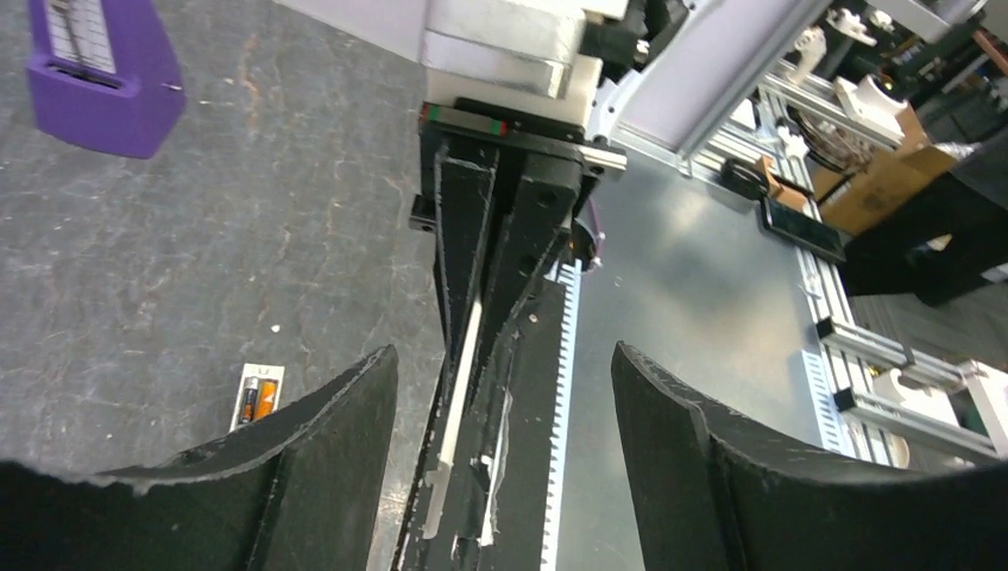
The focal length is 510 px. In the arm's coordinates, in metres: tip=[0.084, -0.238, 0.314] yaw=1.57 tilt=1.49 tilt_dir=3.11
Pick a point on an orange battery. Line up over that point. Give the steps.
Orange battery: at (268, 387)
Going straight down, the gripper lands at: (366, 532)
Error right in the picture ≈ -0.092 m
Error up in the picture ≈ 0.096 m
Picture right, in the arm's axes = (cos(yaw), sin(yaw)) = (cos(1.57), sin(1.57)) = (0.001, 1.000)
Picture up, in the arm's axes = (-sin(yaw), cos(yaw)) = (-1.000, 0.001)
Move = error right · picture right + error up · picture up = -0.092 · (0.001, 1.000) + 0.096 · (-1.000, 0.001) = (-0.096, -0.092) m
Target = tip + move = (0.084, -0.238) + (-0.096, -0.092) = (-0.012, -0.330) m
Length of the move = √((-0.096)² + (-0.092)²) = 0.133 m
Lined up already (within 0.02 m)? 0.133 ≥ 0.02, so no
